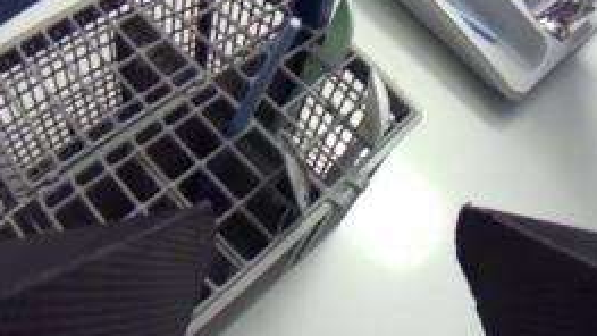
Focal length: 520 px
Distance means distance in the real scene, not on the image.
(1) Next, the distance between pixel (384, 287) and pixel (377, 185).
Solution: 7.1 cm
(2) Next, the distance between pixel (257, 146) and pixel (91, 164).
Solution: 6.6 cm
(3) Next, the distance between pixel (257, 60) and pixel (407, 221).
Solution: 16.7 cm
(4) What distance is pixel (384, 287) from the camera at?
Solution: 31.1 cm
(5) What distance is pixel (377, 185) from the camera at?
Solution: 34.5 cm
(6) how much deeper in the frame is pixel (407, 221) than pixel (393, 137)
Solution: 11.9 cm
